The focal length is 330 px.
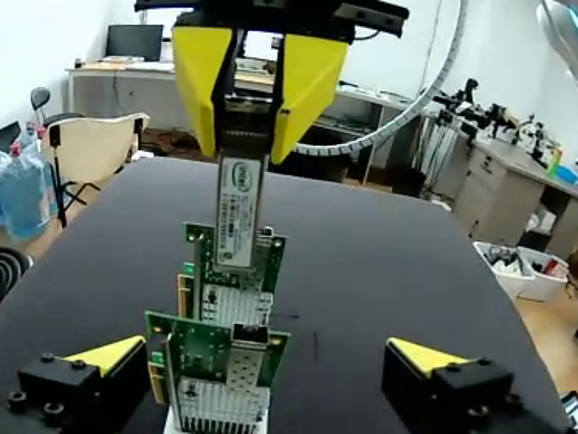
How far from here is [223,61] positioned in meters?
0.128

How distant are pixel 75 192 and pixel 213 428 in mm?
1940

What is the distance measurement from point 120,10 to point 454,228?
336.7 centimetres

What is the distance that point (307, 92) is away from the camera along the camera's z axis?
12.6 centimetres

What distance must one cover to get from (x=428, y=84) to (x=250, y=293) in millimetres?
3133

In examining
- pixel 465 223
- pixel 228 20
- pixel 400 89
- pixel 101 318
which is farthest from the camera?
pixel 400 89

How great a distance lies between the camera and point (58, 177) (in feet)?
3.748

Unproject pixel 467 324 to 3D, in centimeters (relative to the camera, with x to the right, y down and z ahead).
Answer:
(24.0, 14.1, 37.2)

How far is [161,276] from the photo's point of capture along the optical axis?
0.352 m

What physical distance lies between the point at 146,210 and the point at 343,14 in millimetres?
410

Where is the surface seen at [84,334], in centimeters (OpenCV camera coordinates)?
(-19.6, 11.4, 25.6)

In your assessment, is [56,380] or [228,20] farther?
[228,20]

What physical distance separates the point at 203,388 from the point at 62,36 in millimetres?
2898

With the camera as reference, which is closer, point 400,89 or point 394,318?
point 394,318

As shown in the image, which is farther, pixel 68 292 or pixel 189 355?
pixel 68 292

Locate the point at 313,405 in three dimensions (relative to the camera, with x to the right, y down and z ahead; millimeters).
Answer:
(24, 165, 253)

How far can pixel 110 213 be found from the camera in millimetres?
435

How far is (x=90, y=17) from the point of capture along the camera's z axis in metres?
2.111

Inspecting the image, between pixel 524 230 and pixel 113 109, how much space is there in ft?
11.764

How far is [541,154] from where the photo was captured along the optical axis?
7.327ft

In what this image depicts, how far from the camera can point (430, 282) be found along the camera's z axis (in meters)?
0.437

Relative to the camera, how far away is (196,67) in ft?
0.408

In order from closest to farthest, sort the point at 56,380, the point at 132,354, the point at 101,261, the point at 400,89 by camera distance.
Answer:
the point at 56,380
the point at 132,354
the point at 101,261
the point at 400,89
